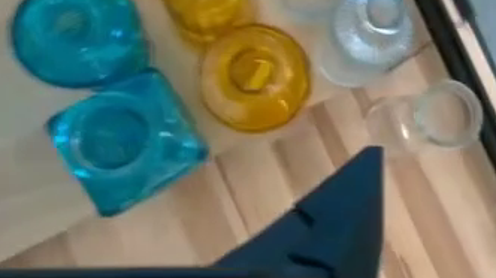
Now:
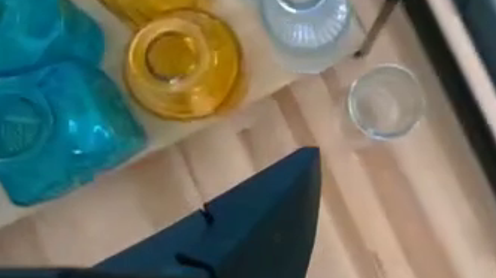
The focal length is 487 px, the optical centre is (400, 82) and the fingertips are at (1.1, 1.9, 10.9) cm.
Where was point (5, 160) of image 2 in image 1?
[110, 171]
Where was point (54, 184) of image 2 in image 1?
[134, 195]
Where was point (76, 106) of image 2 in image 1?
[166, 118]
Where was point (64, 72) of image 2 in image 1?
[154, 85]
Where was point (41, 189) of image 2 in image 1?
[122, 199]
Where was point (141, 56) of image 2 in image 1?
[223, 69]
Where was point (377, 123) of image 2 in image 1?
[440, 133]
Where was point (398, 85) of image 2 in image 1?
[462, 98]
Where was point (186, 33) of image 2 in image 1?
[265, 49]
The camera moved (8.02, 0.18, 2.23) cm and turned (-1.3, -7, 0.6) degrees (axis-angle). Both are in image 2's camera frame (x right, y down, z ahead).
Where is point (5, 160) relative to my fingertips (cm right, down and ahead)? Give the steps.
In image 1: (110, 171)
Lens distortion: small
With the camera's turn undone = (110, 171) rotated by (1.3, 7, -0.6) degrees = (187, 157)
Parallax in x = 187 − 5 = 182 px
Pixels from centre = 187 − 400 = -213 px
Depth = (focal length × move right − pixels from centre × move ahead) ÷ parallax = (487 × 8.02 − (-213) × 2.23) ÷ 182 = (3905.74 − (-474.99)) ÷ 182 = 4380.73 ÷ 182 = 24.1 cm
Right of the camera ≈ -19.8 cm
Down from the camera ≈ 3.9 cm
Offset = (right, down, depth) − fingertips = (-19.8, 3.9, 24.1) − (1.1, 1.9, 10.9) = (-20.9, 2.0, 13.2) cm
Would the fingertips close on that exact spot? no
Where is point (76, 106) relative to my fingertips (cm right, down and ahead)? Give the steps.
In image 1: (166, 118)
Lens distortion: small
With the camera's turn undone = (166, 118) rotated by (1.3, 7, -0.6) degrees = (236, 107)
Parallax in x = 236 − 76 = 160 px
Pixels from centre = 236 − 400 = -164 px
Depth = (focal length × move right − pixels from centre × move ahead) ÷ parallax = (487 × 8.02 − (-164) × 2.23) ÷ 160 = (3905.74 − (-365.72)) ÷ 160 = 4271.46 ÷ 160 = 26.7 cm
Right of the camera ≈ -17.9 cm
Down from the camera ≈ 1.4 cm
Offset = (right, down, depth) − fingertips = (-17.9, 1.4, 26.7) − (1.1, 1.9, 10.9) = (-19.0, -0.5, 15.8) cm
Would the fingertips close on that exact spot? no
